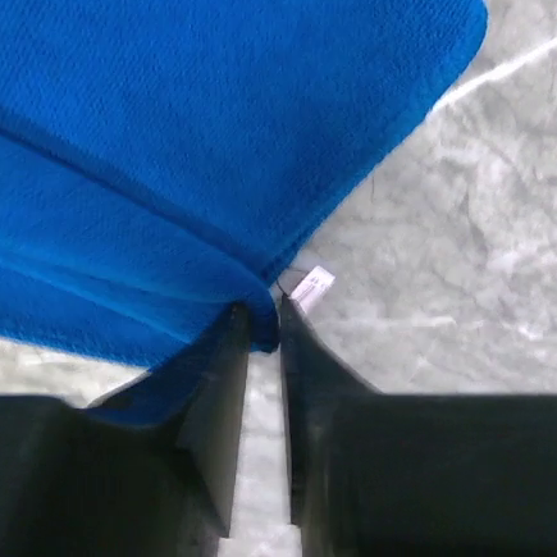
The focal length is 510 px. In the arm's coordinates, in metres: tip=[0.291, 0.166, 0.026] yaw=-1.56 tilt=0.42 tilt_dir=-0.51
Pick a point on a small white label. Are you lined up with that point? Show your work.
Small white label: pixel (315, 284)
Going straight down, the gripper lands at: (263, 308)
Gap right in the picture ≈ 0.021 m
Gap up in the picture ≈ -0.004 m
Picture right, in the arm's axes = (cos(yaw), sin(yaw)) = (cos(-1.56), sin(-1.56)) = (0.011, -1.000)
Picture up, in the arm's axes = (-sin(yaw), cos(yaw)) = (1.000, 0.011)
Move = gap right · picture right + gap up · picture up = 0.021 · (0.011, -1.000) + (-0.004) · (1.000, 0.011) = (-0.004, -0.021) m
New position = tip + move = (0.291, 0.166) + (-0.004, -0.021) = (0.287, 0.145) m
Length of the move = √((-0.004)² + (-0.021)²) = 0.021 m
Lined up (within 0.02 m)? 0.021 ≥ 0.02, so no
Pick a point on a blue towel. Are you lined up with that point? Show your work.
Blue towel: pixel (113, 131)
Going straight down, the gripper lands at: (263, 308)
Gap right in the picture ≈ -0.035 m
Gap up in the picture ≈ 0.052 m
Picture right, in the arm's axes = (cos(yaw), sin(yaw)) = (cos(-1.56), sin(-1.56)) = (0.011, -1.000)
Picture up, in the arm's axes = (-sin(yaw), cos(yaw)) = (1.000, 0.011)
Move = gap right · picture right + gap up · picture up = -0.035 · (0.011, -1.000) + 0.052 · (1.000, 0.011) = (0.052, 0.036) m
New position = tip + move = (0.291, 0.166) + (0.052, 0.036) = (0.343, 0.202) m
Length of the move = √(0.052² + 0.036²) = 0.063 m
Lined up (within 0.02 m)? 0.063 ≥ 0.02, so no
